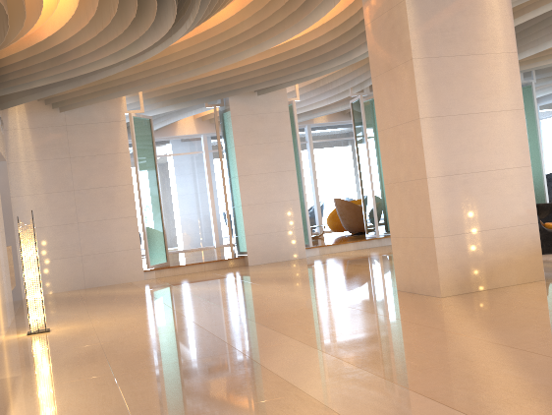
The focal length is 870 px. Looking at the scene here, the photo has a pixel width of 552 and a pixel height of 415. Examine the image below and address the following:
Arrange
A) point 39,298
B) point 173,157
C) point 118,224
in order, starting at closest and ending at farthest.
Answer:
1. point 39,298
2. point 118,224
3. point 173,157

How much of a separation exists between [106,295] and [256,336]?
778cm

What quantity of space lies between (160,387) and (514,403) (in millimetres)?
2695

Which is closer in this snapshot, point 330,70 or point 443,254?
point 443,254

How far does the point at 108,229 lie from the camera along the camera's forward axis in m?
17.9

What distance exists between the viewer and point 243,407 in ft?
16.9

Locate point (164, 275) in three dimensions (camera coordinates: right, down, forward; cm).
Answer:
(-224, 139, 1814)

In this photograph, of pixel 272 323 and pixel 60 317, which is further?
pixel 60 317

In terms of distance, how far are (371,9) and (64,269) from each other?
10.0 metres

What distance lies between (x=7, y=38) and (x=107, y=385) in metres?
7.49

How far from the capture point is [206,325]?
9306 millimetres

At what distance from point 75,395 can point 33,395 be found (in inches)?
16.3

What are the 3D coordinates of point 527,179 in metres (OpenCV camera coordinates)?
(2.73, -0.30, 9.21)

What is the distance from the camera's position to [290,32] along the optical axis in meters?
12.4

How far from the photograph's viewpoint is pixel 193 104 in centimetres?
1884

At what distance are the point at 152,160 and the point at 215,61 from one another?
5158 millimetres

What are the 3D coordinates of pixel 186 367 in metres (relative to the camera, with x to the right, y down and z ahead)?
(-0.68, 1.23, 6.84)

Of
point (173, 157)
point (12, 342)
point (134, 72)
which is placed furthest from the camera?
point (173, 157)

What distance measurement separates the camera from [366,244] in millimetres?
19190

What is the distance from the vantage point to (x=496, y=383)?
4843 millimetres

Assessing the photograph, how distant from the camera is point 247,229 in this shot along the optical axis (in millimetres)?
18251

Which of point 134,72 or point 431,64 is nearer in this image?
point 431,64

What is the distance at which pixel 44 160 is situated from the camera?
17649 mm
